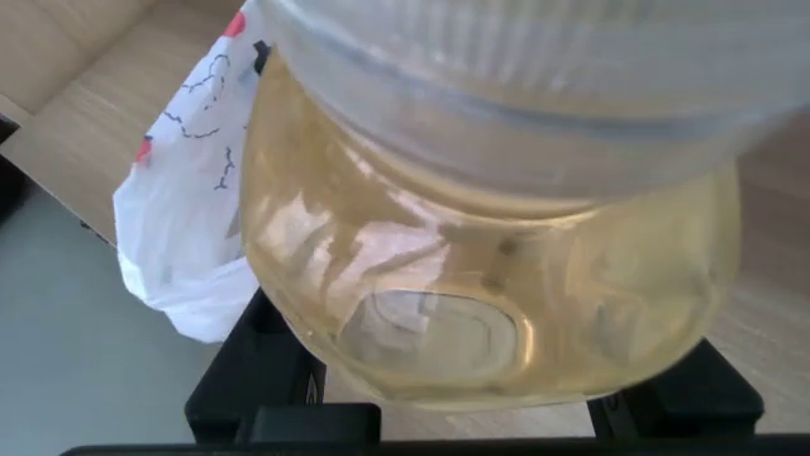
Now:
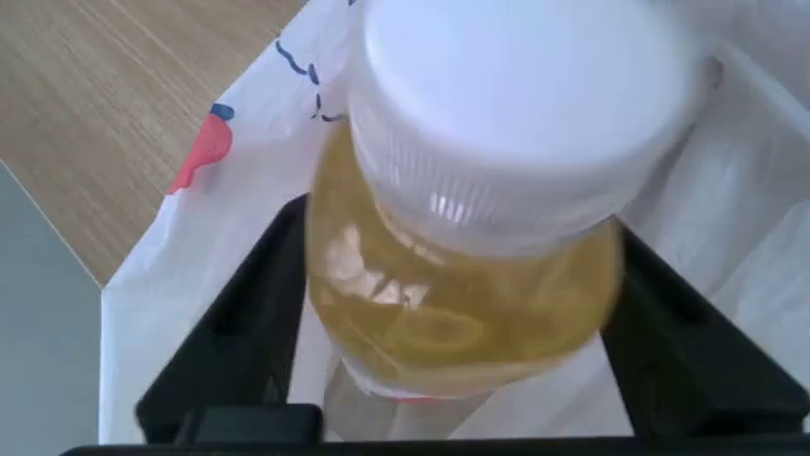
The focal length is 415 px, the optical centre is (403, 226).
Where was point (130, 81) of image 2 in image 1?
[119, 153]
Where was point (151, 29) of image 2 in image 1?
[127, 122]
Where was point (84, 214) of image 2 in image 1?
[102, 223]
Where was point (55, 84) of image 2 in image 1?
[78, 162]
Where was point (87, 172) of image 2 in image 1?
[102, 203]
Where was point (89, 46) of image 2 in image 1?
[93, 138]
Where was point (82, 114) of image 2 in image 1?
[95, 175]
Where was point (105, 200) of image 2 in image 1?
[112, 214]
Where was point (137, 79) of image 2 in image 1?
[122, 150]
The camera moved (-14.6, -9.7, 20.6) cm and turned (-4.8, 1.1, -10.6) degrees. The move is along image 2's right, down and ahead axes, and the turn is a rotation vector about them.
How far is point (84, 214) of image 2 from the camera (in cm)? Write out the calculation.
In image 1: (102, 223)
Lens distortion: small
Without the rotation = (102, 223) rotated by (4.8, -1.1, 10.6) degrees = (96, 130)
Parallax in y = 130 − 214 = -84 px
Pixels from centre = 130 − 226 = -96 px
Depth = (focal length × move down − pixels from centre × move ahead) ÷ parallax = (415 × (-9.7) − (-96) × 20.6) ÷ (-84) = (-4025.5 − (-1977.6)) ÷ (-84) = -2047.9 ÷ (-84) = 24.4 cm
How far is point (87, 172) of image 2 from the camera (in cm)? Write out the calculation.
In image 1: (102, 203)
Lens distortion: small
Without the rotation = (102, 203) rotated by (4.8, -1.1, 10.6) degrees = (98, 110)
Parallax in y = 110 − 172 = -62 px
Pixels from centre = 110 − 226 = -116 px
Depth = (focal length × move down − pixels from centre × move ahead) ÷ parallax = (415 × (-9.7) − (-116) × 20.6) ÷ (-62) = (-4025.5 − (-2389.6)) ÷ (-62) = -1635.9 ÷ (-62) = 26.4 cm
